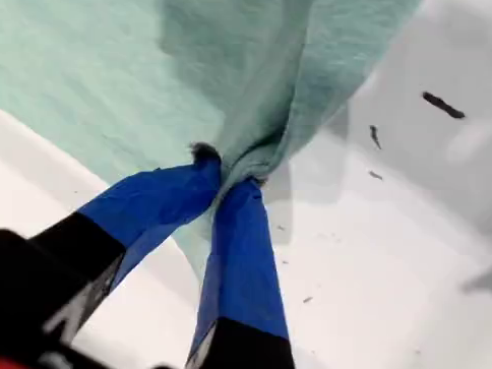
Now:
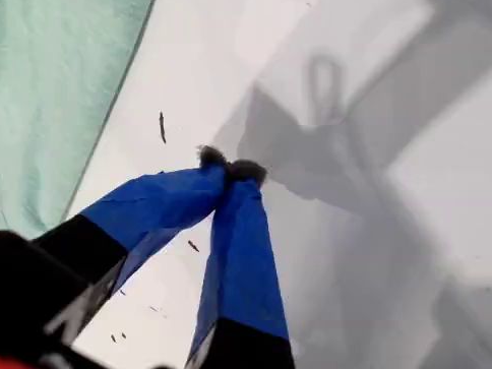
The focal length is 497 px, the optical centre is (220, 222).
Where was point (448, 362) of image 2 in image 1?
out of view
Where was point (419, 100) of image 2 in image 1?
out of view
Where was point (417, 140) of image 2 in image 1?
out of view
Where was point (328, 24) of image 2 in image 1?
out of view
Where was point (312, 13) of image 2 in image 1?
out of view
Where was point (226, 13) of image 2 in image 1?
out of view
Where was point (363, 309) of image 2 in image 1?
out of view
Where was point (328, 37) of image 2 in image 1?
out of view
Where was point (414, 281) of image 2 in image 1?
out of view
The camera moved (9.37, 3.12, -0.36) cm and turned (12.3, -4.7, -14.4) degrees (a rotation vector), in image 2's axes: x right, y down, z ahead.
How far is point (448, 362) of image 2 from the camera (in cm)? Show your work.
Match in image 1: out of view, so can't triangulate
Depth ~ 14.6 cm
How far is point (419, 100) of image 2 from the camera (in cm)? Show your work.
Match in image 1: out of view, so can't triangulate
Depth ~ 12.0 cm
